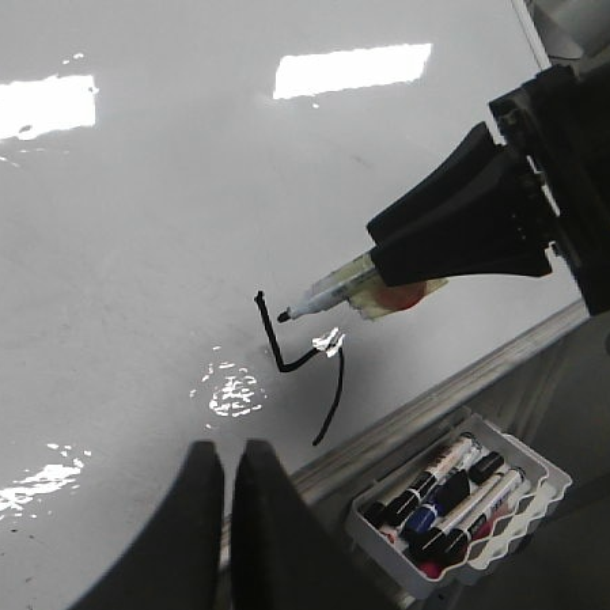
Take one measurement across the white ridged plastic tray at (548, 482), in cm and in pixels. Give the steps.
True size ≈ 11.9 cm
Opposite edges: (413, 460), (507, 554)
Size in pixels = √((507 − 413)² + (554 − 460)²) = 133 px
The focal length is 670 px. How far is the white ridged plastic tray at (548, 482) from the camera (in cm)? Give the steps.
Distance from the camera = focal length × true size ÷ size in pixels = 670 × 11.9 ÷ 133 = 59.9 cm
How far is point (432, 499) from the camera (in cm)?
55.9
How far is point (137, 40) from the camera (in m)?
0.37
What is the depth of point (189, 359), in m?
0.34
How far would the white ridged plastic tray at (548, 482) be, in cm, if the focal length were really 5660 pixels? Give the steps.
Distance from the camera = focal length × true size ÷ size in pixels = 5660 × 11.9 ÷ 133 = 506.4 cm
